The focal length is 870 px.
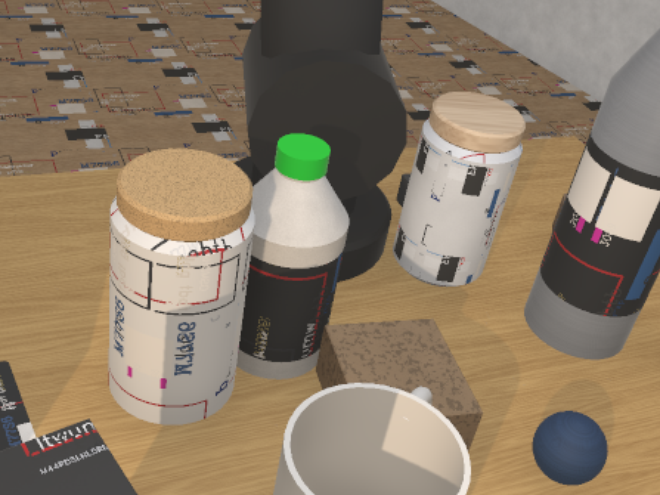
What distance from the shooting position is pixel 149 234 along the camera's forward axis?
42.4 cm

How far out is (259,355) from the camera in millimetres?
535

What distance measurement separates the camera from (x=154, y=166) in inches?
17.70

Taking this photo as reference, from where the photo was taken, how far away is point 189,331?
1.493ft

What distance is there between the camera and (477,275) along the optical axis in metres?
0.66

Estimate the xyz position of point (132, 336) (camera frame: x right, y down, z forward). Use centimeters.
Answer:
(-10.6, 4.7, 46.2)

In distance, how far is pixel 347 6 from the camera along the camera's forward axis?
0.54 metres

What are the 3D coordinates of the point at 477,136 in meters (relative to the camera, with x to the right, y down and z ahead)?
(0.098, -0.073, 0.576)

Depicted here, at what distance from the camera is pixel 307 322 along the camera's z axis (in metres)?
0.53

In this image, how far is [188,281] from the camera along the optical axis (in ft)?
1.43

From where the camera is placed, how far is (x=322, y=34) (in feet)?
1.78

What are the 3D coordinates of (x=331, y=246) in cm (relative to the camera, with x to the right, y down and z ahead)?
(0.1, -0.1, 49.7)
